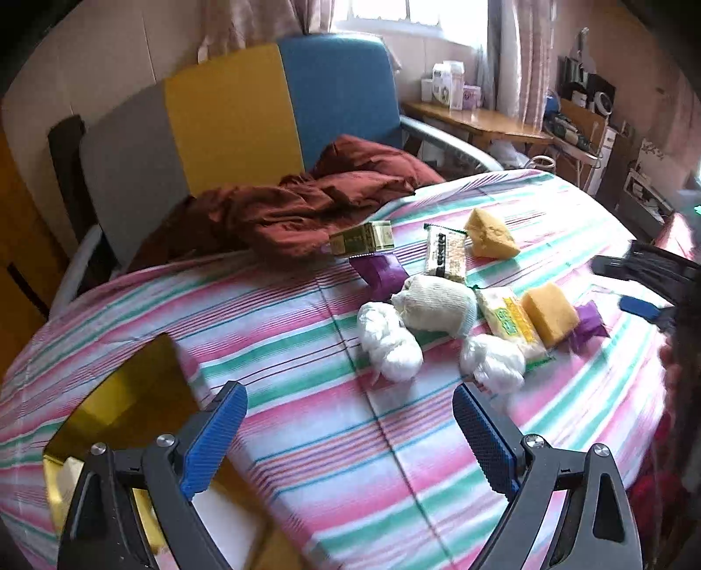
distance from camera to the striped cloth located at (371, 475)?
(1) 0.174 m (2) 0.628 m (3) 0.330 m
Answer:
1
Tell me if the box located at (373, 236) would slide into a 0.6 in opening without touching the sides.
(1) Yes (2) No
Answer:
2
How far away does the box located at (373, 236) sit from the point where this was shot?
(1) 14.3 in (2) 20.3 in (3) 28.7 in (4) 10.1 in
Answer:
4
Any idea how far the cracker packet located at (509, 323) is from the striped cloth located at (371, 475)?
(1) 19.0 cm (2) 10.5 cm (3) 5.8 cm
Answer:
1
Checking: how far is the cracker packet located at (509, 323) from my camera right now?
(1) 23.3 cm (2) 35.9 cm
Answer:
1
